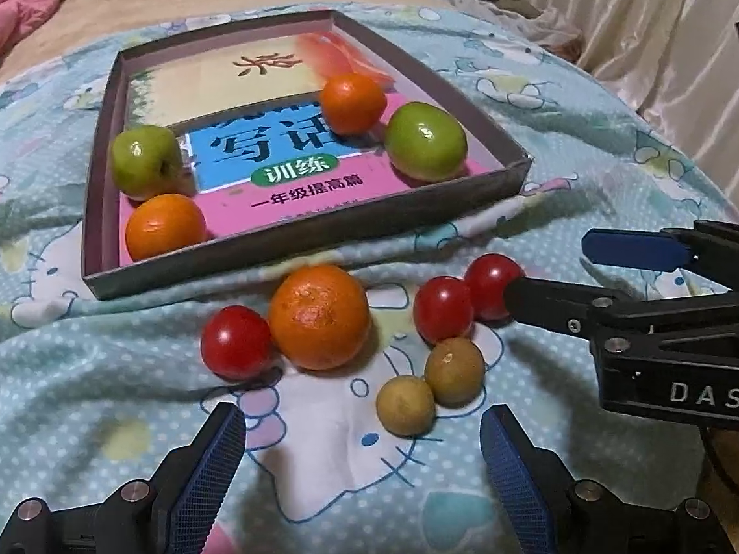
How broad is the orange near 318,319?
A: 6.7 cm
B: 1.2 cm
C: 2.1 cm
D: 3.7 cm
D
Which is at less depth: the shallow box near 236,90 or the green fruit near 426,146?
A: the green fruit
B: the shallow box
A
